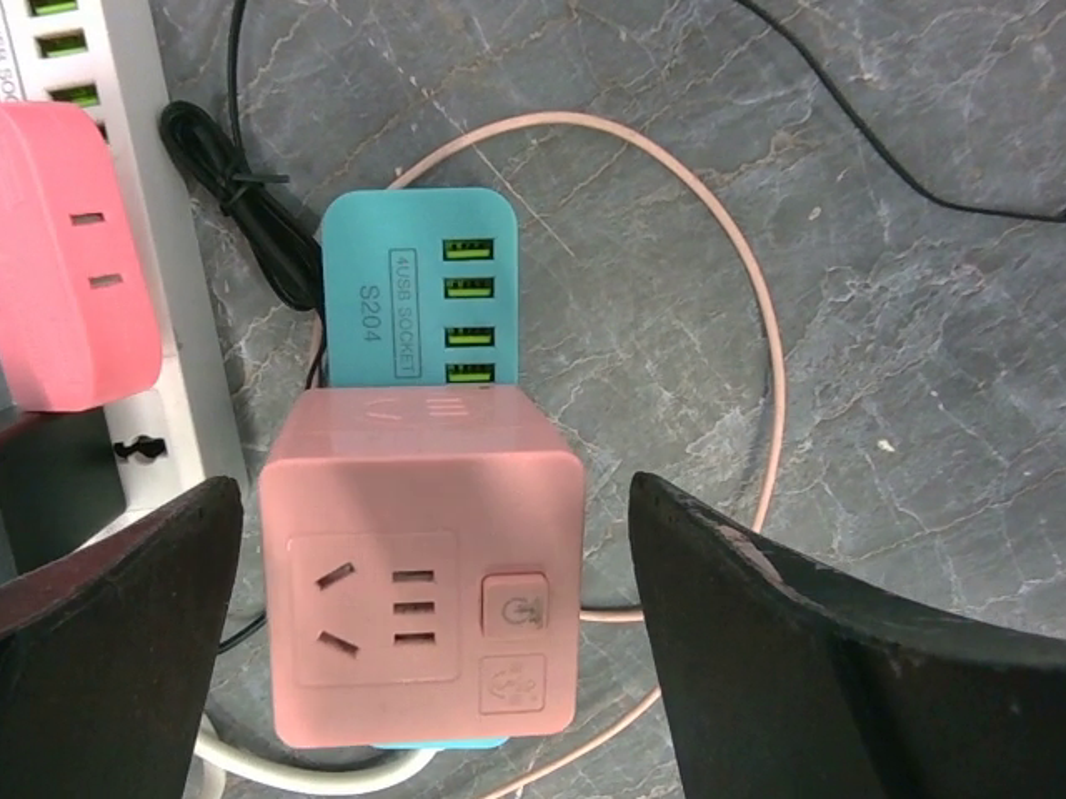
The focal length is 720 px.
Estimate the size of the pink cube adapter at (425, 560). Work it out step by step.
Real size ≈ 7.4 cm
Endpoints: (417, 388), (434, 739)
Size in the image = √((434 − 417)² + (739 − 388)²) = 351 px
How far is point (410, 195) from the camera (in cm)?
17.5
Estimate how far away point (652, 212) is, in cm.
20.6
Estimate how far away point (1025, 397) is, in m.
0.214
